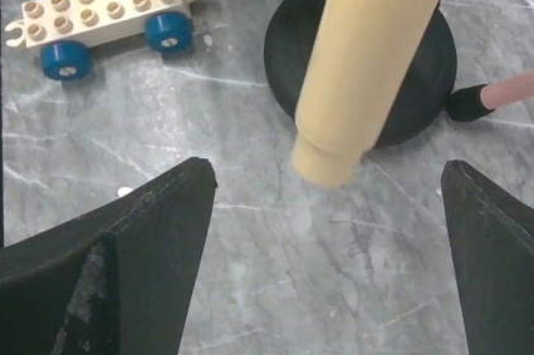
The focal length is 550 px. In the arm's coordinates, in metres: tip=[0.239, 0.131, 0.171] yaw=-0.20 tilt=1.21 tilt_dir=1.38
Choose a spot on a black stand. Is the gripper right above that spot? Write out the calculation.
Black stand: at (425, 90)
Spot straight below the gripper: (342, 239)
Error right in the image ≈ 0.049 m
Error up in the image ≈ 0.082 m
Image right, in the arm's axes = (cos(yaw), sin(yaw)) = (cos(-0.20), sin(-0.20)) = (0.980, -0.199)
Image up, in the arm's axes = (-sin(yaw), cos(yaw)) = (0.199, 0.980)
Move = error right × image right + error up × image up = 0.049 × (0.980, -0.199) + 0.082 × (0.199, 0.980) = (0.064, 0.071) m
Goal = tip + move = (0.239, 0.131) + (0.064, 0.071) = (0.303, 0.202) m
Length of the move = √(0.064² + 0.071²) = 0.096 m
Lined up (within 0.02 m)? 0.096 ≥ 0.02, so no
